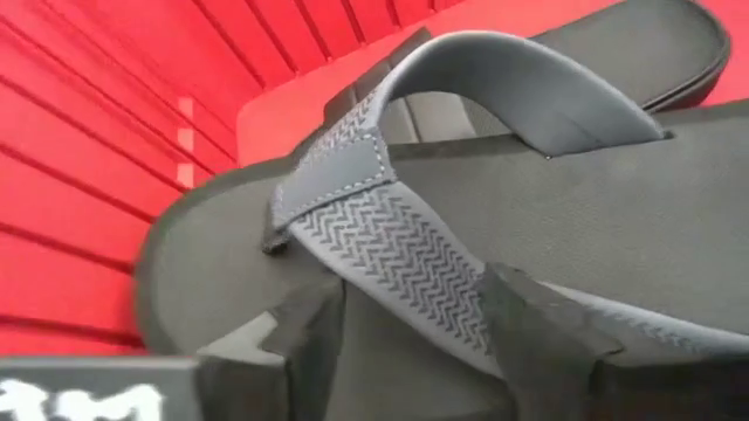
the flip-flop located at x=651, y=45 along-axis offset from the jaw tips: 12.4 cm.
TCP lateral offset to the flip-flop located at x=651, y=45: 13.6 cm right.
